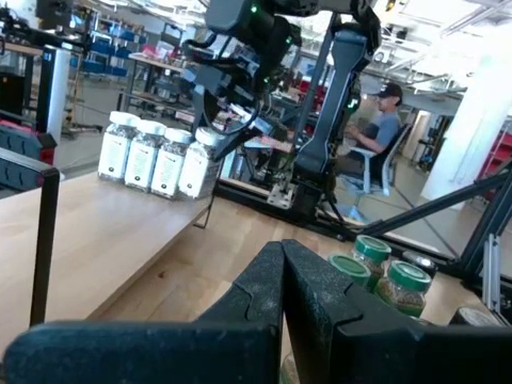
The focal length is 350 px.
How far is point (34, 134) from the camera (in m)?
2.19
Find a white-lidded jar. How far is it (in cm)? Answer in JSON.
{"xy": [145, 144], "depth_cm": 53.8}
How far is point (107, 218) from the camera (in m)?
0.44
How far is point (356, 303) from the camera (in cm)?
6.4
